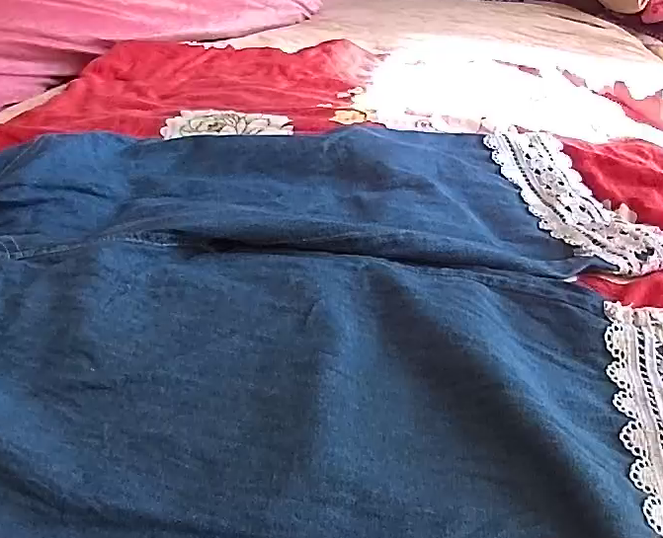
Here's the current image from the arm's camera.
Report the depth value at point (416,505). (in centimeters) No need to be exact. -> 19 cm
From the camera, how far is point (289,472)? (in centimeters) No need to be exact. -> 20 cm
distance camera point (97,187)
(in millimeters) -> 377 mm
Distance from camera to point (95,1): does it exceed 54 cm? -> yes
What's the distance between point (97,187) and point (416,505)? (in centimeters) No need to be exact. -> 29 cm
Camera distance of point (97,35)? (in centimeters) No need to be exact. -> 80 cm
